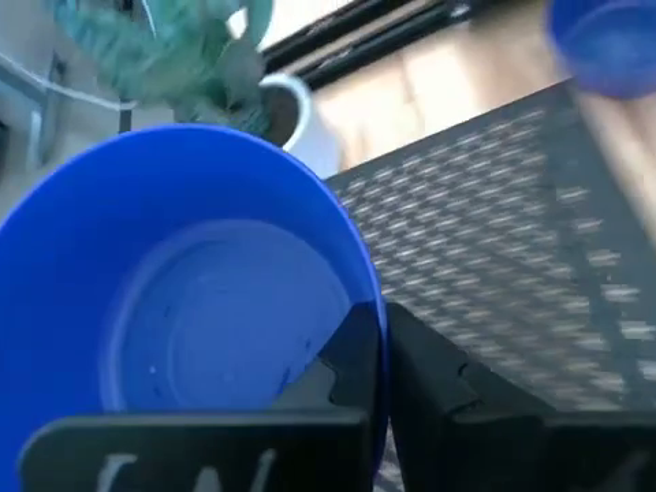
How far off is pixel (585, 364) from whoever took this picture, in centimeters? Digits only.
16.4
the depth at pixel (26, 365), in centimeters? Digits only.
13.6
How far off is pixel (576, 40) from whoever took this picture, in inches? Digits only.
14.2
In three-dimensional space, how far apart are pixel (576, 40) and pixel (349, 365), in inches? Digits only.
15.8
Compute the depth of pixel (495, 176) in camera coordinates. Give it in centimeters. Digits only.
20.4
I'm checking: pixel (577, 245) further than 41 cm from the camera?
no
